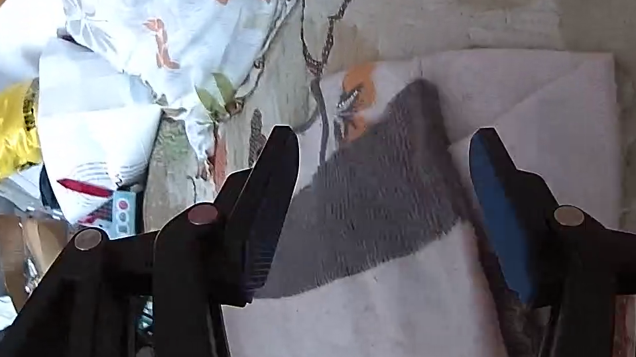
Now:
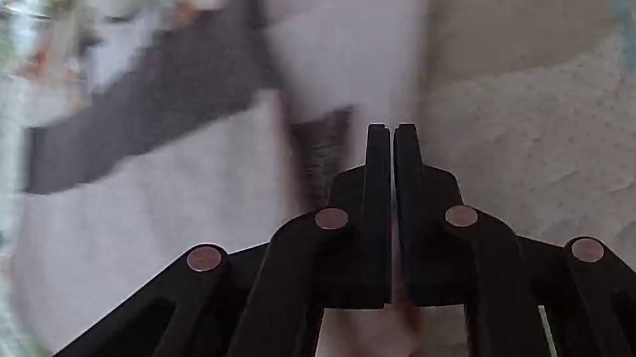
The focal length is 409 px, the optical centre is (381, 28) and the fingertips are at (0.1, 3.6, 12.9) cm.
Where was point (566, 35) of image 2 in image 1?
out of view
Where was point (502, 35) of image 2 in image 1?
out of view
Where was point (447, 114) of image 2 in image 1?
out of view
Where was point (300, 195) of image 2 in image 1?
[504, 341]
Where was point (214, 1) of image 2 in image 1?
[385, 115]
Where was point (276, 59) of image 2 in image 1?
[468, 182]
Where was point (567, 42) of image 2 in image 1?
out of view
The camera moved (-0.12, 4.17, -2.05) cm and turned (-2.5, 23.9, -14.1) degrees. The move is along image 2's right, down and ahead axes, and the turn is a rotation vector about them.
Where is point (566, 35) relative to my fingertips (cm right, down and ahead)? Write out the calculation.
Match in image 1: out of view, so can't triangulate
Depth ~ 13.7 cm
Right of the camera ~ 6.7 cm
Down from the camera ~ 0.3 cm
Offset = (right, down, depth) - fingertips = (6.7, 0.3, 13.7) - (0.1, 3.6, 12.9) = (6.6, -3.3, 0.8) cm
Between the fingers? no
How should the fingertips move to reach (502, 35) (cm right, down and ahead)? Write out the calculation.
Match in image 1: out of view, so can't triangulate
Depth ~ 14.8 cm
Right of the camera = (x - centre x) * depth / focal length = (502 - 381) * 14.8 / 409 = 4.4 cm
Down from the camera = (y - centre y) * depth / focal length = (35 - 28) * 14.8 / 409 = 0.3 cm
Offset = (right, down, depth) - fingertips = (4.4, 0.3, 14.8) - (0.1, 3.6, 12.9) = (4.3, -3.3, 1.9) cm
Between the fingers? no
